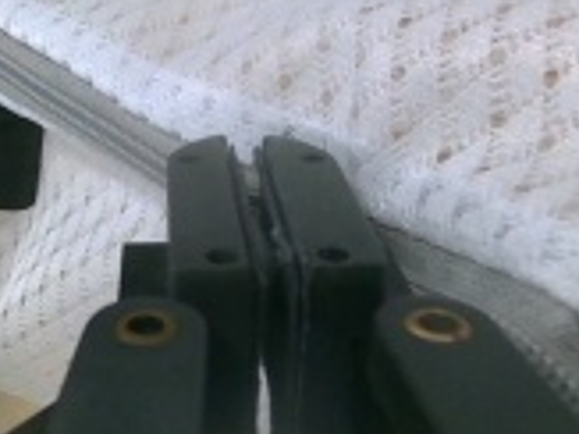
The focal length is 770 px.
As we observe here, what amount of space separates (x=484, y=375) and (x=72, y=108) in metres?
0.082

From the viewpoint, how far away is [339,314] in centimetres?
7.6

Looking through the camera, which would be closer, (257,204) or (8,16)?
(257,204)

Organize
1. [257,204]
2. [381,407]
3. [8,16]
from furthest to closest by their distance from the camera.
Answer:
[8,16] > [257,204] > [381,407]

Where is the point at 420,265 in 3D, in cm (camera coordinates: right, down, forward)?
(1.5, 0.5, 9.5)

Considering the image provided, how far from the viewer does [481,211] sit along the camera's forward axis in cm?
9.3

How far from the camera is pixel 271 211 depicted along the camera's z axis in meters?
0.087

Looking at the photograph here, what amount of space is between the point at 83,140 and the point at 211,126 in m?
0.027

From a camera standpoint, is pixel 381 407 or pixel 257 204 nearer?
pixel 381 407

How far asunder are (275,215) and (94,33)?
0.061 m

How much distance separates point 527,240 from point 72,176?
0.080 metres

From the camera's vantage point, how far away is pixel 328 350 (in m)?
0.077

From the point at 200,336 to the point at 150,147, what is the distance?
0.051 meters

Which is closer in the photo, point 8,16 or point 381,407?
point 381,407

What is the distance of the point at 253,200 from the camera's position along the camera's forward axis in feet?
0.309

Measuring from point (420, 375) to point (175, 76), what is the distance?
6.8 cm

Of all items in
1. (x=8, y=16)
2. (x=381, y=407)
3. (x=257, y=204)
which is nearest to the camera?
(x=381, y=407)

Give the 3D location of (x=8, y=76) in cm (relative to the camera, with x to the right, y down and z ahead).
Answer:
(-4.9, -2.4, 12.7)

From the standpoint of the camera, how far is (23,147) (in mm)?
134

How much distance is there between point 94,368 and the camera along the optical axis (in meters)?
0.062

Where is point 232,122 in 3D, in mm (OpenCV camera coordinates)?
(-8, -13, 108)

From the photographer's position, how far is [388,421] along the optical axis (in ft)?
0.241

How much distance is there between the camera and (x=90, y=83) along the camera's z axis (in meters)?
0.121
